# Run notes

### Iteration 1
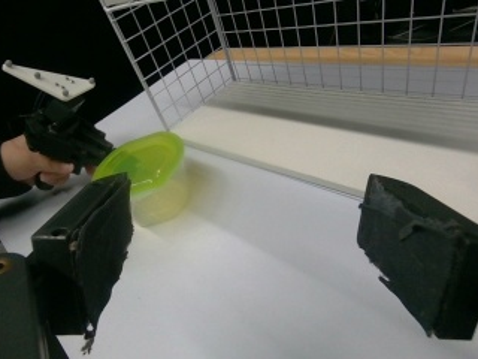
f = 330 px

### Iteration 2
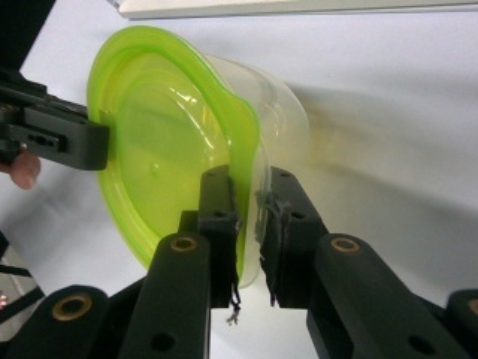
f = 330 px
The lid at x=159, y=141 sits 5.1 in from the camera.
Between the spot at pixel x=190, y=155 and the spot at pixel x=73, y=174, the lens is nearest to the spot at pixel x=190, y=155.
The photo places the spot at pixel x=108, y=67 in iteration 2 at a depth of 5.5 in.
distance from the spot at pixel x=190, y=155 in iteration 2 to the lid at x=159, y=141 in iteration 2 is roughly 0.8 in
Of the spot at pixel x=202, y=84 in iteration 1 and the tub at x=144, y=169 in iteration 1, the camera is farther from the spot at pixel x=202, y=84 in iteration 1.
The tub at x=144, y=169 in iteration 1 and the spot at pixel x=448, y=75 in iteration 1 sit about 14.6 in from each other.
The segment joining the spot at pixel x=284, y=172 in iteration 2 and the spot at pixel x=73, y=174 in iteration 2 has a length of 9.3 in.
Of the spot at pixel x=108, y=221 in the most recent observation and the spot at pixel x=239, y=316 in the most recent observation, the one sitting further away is the spot at pixel x=108, y=221 in the most recent observation.
